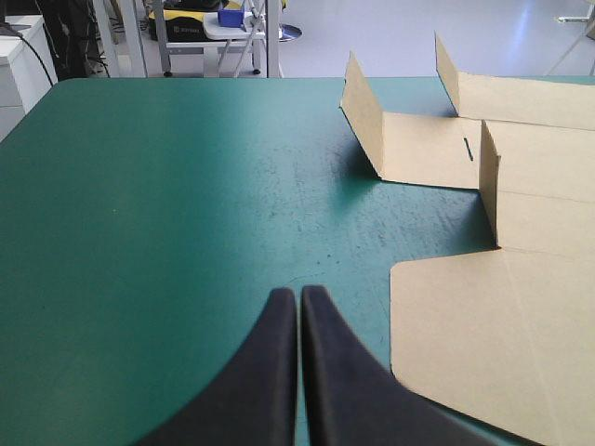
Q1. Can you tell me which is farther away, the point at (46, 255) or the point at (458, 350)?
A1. point at (46, 255)

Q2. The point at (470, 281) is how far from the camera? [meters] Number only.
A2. 0.384

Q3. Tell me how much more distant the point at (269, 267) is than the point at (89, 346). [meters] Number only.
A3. 0.066

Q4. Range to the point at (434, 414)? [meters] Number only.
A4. 0.065

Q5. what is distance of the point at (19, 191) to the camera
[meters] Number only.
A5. 0.478

